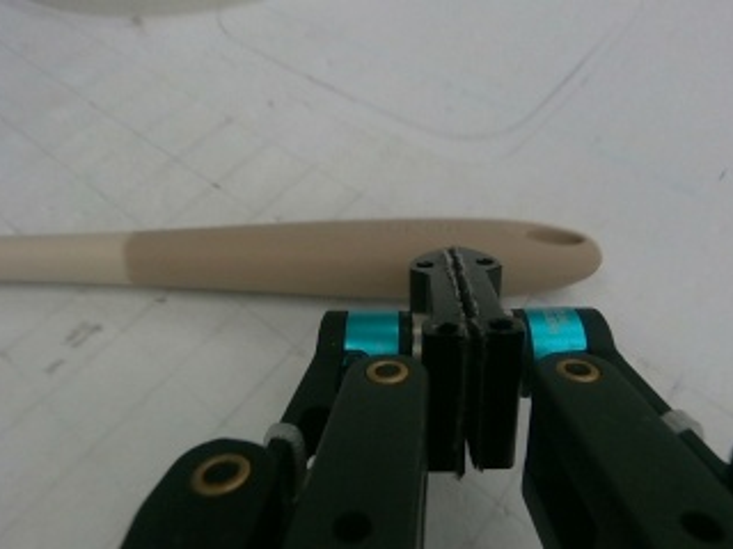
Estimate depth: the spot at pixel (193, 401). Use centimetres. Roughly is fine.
12
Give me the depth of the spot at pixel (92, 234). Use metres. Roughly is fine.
0.14
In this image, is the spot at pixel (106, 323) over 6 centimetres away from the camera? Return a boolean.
True
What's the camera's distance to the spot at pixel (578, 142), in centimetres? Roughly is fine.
15
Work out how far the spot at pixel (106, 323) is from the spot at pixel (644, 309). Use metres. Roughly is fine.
0.14
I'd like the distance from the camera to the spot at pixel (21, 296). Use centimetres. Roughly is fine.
14
